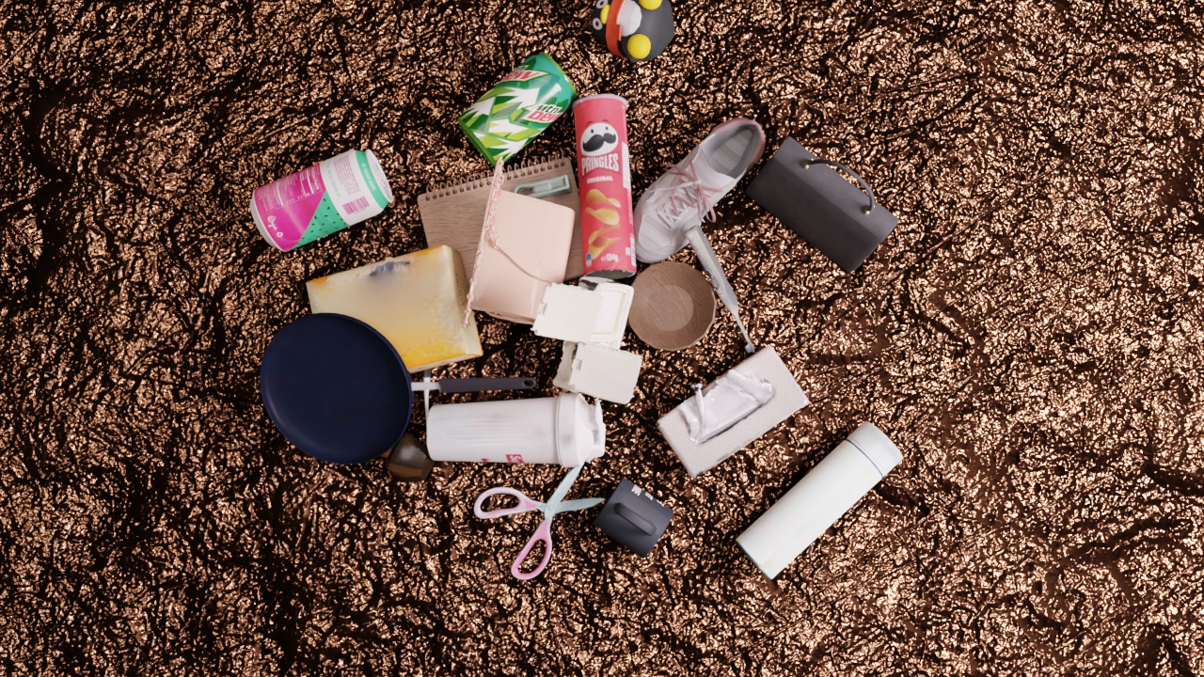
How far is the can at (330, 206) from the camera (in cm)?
113.0
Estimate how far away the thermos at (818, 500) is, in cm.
108.8
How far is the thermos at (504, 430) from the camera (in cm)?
110.2
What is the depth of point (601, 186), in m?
1.082
